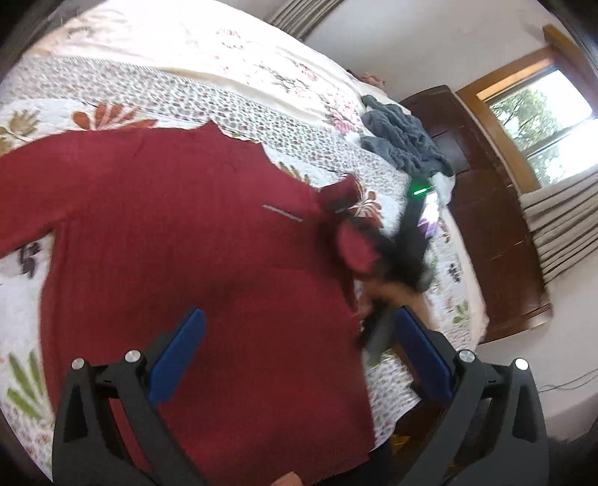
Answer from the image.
<question>Depth reading at the spot at column 274, row 108 in centimetres?</question>
<answer>around 52.9 cm</answer>
<question>What's the camera's distance to the dark wooden headboard seen at column 486, row 209 in centimetres?</question>
<answer>around 100.2 cm</answer>
<question>From the viewpoint of this shot, is the spot at column 401, row 121 under 50 cm away? True or false?</question>
<answer>false</answer>
<question>How far back from the lens is the crumpled grey-blue cloth seen at column 404, row 138 in centimetres?</question>
<answer>around 92.6 cm</answer>
<question>What's the camera depth reading for the floral bedspread seen at column 186, row 89 in centimetres?</question>
<answer>around 36.4 cm</answer>
<question>i need the depth for the spot at column 215, row 436
(in centimetres)</question>
<answer>around 18.3 cm</answer>
